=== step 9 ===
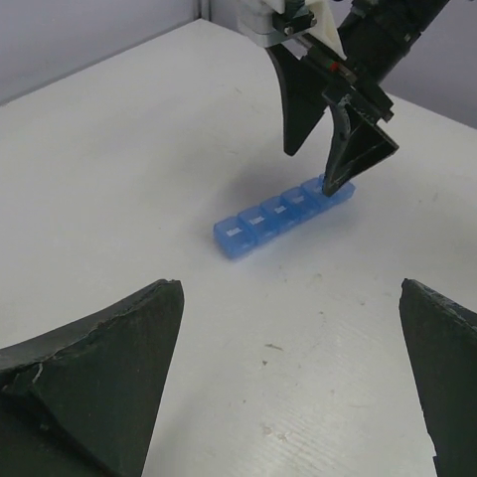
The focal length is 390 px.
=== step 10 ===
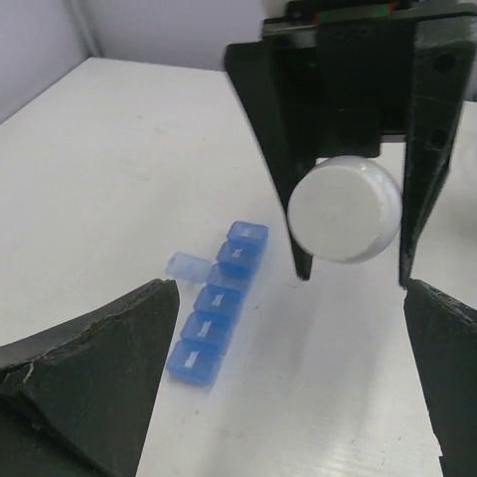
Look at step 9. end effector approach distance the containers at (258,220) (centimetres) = 18.8
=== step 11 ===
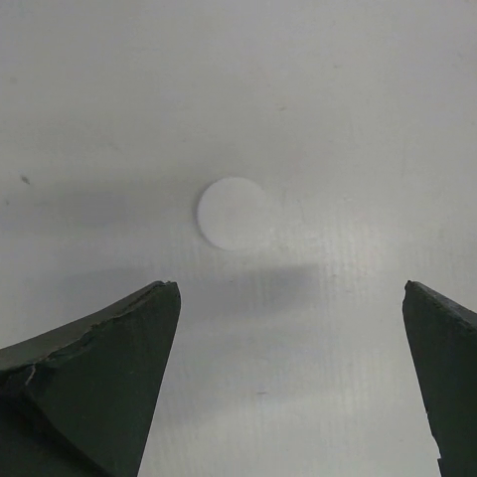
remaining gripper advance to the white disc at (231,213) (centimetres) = 6.4
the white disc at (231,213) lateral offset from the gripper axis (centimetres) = 3.2 to the left
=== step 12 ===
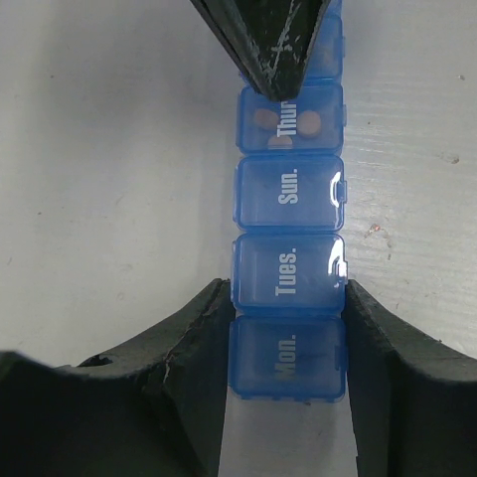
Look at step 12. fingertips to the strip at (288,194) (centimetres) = 3.7
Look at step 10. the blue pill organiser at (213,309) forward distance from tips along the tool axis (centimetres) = 9.4
